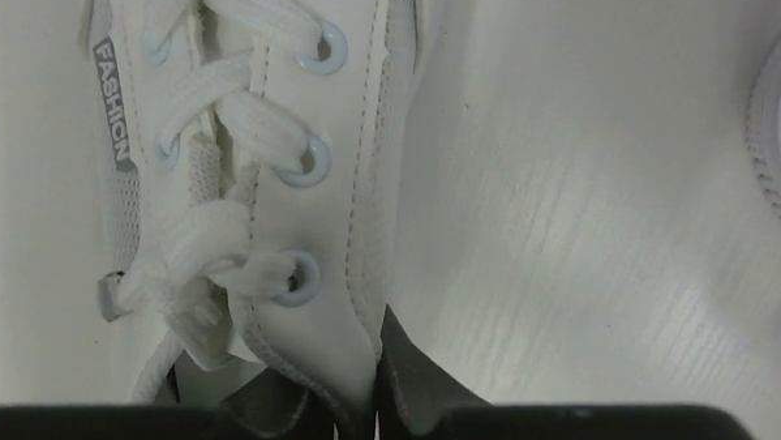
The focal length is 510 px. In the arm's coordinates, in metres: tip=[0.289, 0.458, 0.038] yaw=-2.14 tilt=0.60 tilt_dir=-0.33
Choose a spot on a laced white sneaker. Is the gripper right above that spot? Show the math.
Laced white sneaker: pixel (261, 52)
Spot straight below the gripper: (366, 285)
Gap right in the picture ≈ -0.008 m
Gap up in the picture ≈ 0.068 m
Picture right, in the arm's axes = (cos(yaw), sin(yaw)) = (cos(-2.14), sin(-2.14)) = (-0.539, -0.842)
Picture up, in the arm's axes = (-sin(yaw), cos(yaw)) = (0.842, -0.539)
Move = gap right × picture right + gap up × picture up = -0.008 × (-0.539, -0.842) + 0.068 × (0.842, -0.539) = (0.062, -0.030) m
Target = tip + move = (0.289, 0.458) + (0.062, -0.030) = (0.351, 0.428) m
Distance to move = √(0.062² + (-0.030)²) = 0.069 m
Lined up (within 0.02 m)? 0.069 ≥ 0.02, so no
